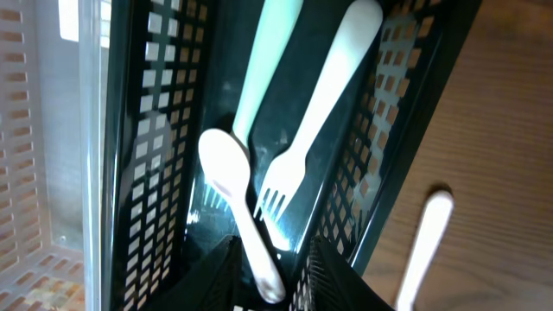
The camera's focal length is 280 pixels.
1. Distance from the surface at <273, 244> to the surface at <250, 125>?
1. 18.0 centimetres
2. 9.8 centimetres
2
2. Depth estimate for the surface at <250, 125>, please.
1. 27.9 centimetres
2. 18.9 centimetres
2
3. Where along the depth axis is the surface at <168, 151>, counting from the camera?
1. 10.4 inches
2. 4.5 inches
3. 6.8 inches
3
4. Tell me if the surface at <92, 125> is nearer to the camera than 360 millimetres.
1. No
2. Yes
2
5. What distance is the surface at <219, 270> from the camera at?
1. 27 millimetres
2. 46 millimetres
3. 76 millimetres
3
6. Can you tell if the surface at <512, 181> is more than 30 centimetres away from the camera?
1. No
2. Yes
1
